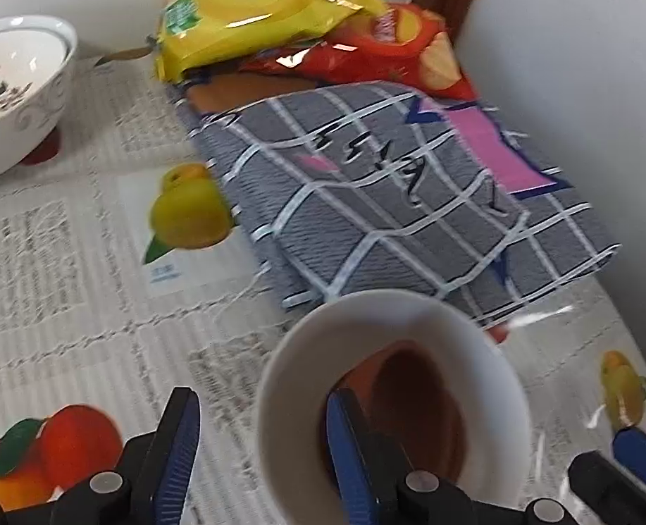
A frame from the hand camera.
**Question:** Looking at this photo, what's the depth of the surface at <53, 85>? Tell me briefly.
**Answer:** The surface at <53, 85> has a depth from the camera of 0.22 m.

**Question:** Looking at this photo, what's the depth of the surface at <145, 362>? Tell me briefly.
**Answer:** The surface at <145, 362> has a depth from the camera of 0.20 m.

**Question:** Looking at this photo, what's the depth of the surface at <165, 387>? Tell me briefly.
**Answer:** The surface at <165, 387> has a depth from the camera of 0.20 m.

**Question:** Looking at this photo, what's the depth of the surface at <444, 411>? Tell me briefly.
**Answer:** The surface at <444, 411> has a depth from the camera of 0.18 m.

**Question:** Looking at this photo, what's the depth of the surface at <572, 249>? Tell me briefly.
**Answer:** The surface at <572, 249> has a depth from the camera of 0.28 m.

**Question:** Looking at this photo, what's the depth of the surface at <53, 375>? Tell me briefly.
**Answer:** The surface at <53, 375> has a depth from the camera of 0.18 m.

